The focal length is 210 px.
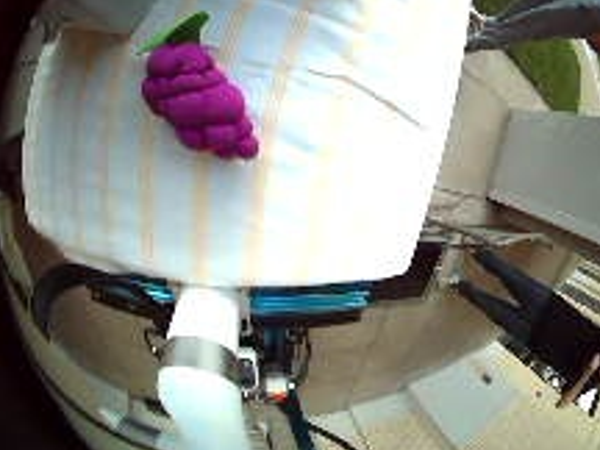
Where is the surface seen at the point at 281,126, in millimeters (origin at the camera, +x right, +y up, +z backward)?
(-22, 96, -200)

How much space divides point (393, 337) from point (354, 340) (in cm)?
40.6

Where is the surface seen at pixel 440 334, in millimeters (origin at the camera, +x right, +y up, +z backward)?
(1419, -1309, -1882)

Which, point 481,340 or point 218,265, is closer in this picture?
point 218,265

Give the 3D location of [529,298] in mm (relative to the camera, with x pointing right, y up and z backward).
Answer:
(1260, -539, -729)

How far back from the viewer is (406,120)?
0.686 feet

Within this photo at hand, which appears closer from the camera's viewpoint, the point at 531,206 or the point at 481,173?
the point at 531,206

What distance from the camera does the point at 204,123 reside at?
0.141 metres

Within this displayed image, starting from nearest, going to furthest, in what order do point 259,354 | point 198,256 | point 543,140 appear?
point 198,256 < point 259,354 < point 543,140

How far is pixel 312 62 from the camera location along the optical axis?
0.174 m

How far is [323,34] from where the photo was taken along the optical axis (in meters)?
0.162

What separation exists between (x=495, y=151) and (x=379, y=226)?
5.332 feet

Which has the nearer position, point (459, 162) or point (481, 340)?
point (459, 162)

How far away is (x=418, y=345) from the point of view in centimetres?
186.0

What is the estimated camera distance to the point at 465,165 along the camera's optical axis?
1.058 m

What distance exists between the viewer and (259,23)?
0.152 metres

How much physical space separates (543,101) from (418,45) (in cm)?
244.7

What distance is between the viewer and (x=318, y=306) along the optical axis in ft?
1.308

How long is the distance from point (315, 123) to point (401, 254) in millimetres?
223

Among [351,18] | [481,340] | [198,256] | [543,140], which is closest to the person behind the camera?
[351,18]

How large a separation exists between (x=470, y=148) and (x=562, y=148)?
0.673 metres

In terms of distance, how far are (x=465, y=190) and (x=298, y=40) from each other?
1.510m

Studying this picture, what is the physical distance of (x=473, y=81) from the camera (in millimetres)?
809
